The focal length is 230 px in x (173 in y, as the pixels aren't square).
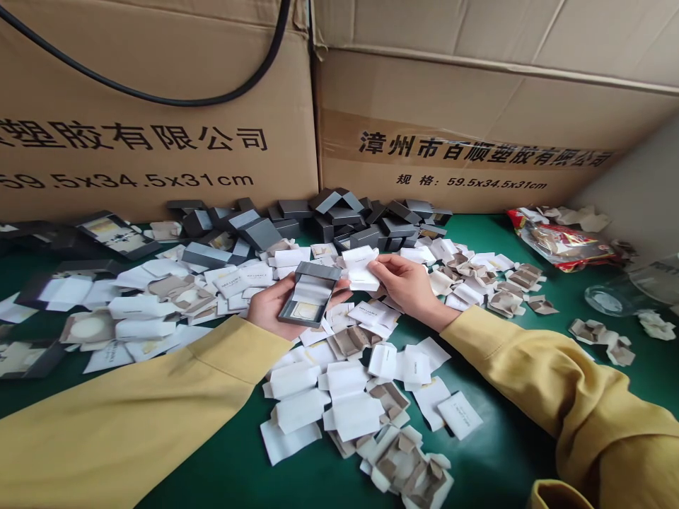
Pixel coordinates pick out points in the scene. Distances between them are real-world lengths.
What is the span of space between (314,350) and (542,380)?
251mm

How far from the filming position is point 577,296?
345mm

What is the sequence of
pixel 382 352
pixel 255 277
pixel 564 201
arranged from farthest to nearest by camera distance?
pixel 564 201 → pixel 255 277 → pixel 382 352

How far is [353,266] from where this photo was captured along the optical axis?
0.294 metres

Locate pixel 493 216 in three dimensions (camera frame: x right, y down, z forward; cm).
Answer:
(37.3, -12.4, 50.4)

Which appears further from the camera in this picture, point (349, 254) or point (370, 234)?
point (370, 234)

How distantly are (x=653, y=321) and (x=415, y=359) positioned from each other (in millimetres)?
417

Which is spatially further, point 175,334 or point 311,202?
point 311,202

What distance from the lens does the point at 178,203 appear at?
0.398m

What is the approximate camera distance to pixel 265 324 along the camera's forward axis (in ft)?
0.810

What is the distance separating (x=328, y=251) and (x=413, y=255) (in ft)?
0.487

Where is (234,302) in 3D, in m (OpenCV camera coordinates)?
(-0.134, 0.083, 0.316)

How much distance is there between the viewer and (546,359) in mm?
214

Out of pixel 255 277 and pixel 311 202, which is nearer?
pixel 255 277

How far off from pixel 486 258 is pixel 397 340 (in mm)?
269

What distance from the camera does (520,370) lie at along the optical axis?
0.716 ft

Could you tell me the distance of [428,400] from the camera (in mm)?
240

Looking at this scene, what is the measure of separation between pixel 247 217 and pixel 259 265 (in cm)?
9.5

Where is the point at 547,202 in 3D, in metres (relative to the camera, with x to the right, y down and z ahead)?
(0.494, -0.165, 0.474)

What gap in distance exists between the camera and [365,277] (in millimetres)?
295

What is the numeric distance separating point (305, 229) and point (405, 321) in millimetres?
280

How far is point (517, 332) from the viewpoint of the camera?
23.1cm

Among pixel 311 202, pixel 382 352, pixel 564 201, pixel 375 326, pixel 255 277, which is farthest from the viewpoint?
pixel 564 201
